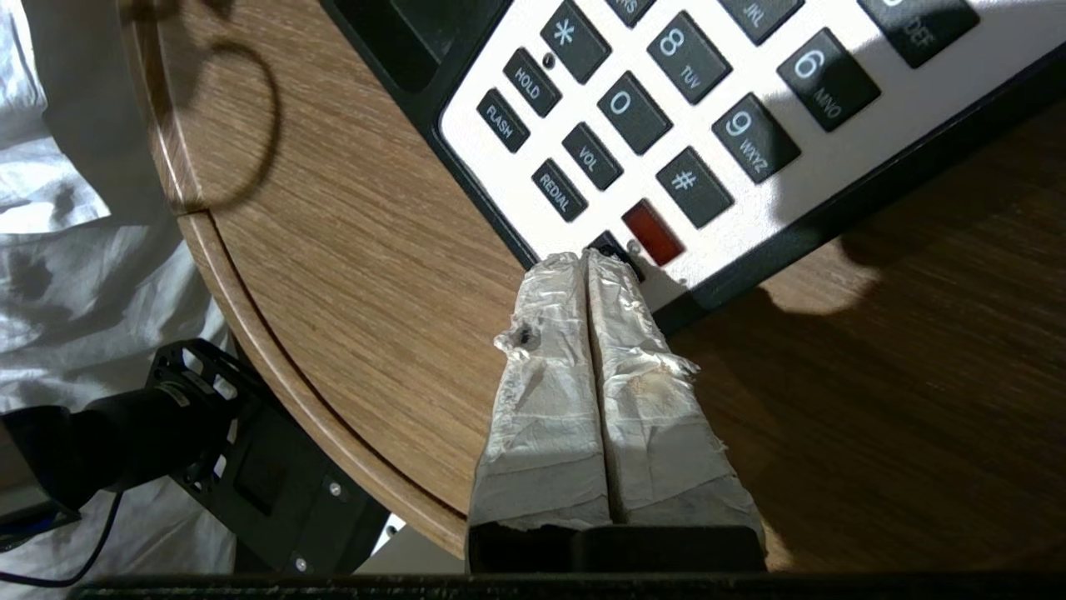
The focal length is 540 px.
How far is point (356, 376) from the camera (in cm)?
23.6
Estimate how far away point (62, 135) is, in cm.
46.4
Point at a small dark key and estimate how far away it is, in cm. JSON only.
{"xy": [613, 245], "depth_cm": 12.8}
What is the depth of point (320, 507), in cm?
49.4
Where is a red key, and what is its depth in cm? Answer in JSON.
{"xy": [652, 232], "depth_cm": 12.1}
